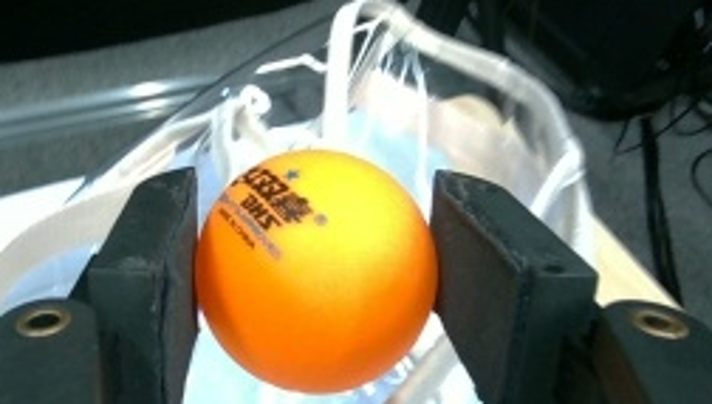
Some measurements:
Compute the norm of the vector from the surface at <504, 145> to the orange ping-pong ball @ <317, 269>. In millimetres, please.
276 mm
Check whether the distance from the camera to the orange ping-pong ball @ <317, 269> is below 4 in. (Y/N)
Y
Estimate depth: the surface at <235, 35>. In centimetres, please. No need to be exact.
I'd say 141 cm.
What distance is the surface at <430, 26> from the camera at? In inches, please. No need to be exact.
Estimated at 60 in.
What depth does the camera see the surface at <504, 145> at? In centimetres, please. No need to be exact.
33 cm or so.
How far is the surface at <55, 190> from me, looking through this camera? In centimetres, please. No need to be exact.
I'd estimate 36 cm.
